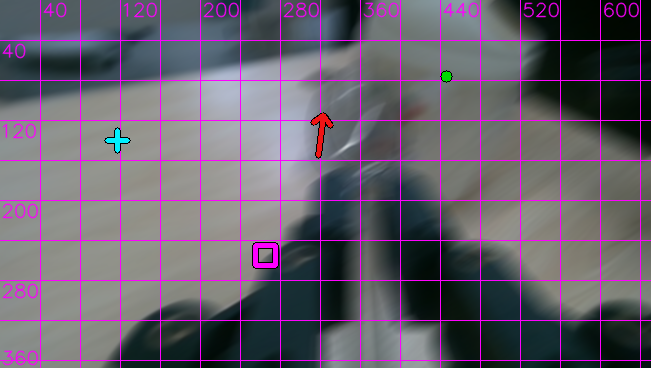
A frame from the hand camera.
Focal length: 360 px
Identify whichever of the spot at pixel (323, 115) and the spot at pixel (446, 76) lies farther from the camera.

The spot at pixel (446, 76) is the more distant one.

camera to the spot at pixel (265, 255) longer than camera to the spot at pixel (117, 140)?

nope

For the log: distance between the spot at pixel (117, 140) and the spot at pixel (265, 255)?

20.8 centimeters or so.

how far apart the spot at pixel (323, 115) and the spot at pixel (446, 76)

14.5 centimeters or so.

